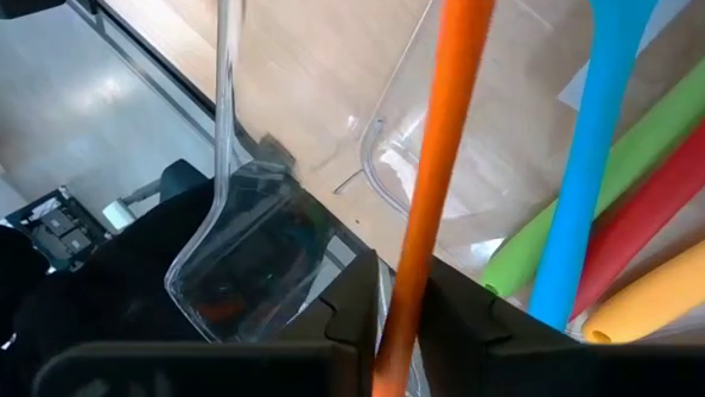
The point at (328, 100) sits 7.6 in from the camera.
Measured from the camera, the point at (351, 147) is 8.0 in away.
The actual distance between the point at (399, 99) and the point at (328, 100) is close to 1.7 in.
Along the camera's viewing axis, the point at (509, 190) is 6.1 in out.
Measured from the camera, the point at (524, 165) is 5.6 in away.
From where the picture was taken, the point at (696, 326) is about 5.3 in away.
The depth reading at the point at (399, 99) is 6.5 in.
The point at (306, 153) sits 9.2 in from the camera.
